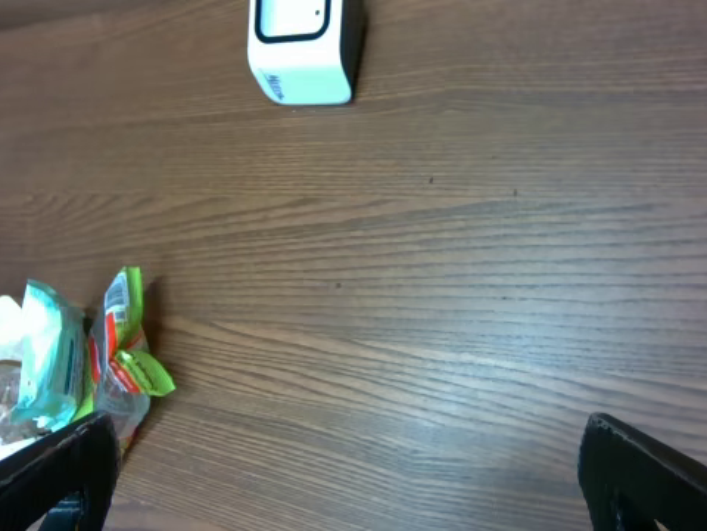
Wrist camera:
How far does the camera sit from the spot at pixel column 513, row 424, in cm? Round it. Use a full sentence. From where the picture was taken, the spot at pixel column 513, row 424 is about 33 cm away.
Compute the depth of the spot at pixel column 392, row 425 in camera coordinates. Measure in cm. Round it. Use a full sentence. From the lens, the spot at pixel column 392, row 425 is about 36 cm away.
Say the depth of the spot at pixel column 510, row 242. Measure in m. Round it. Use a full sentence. In camera coordinates, the spot at pixel column 510, row 242 has a depth of 0.36 m.
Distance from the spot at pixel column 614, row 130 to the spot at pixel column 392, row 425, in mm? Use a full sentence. The spot at pixel column 614, row 130 lies at a distance from the spot at pixel column 392, row 425 of about 278 mm.
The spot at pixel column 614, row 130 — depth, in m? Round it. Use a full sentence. The spot at pixel column 614, row 130 appears at a camera distance of 0.36 m.
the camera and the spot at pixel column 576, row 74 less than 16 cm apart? no
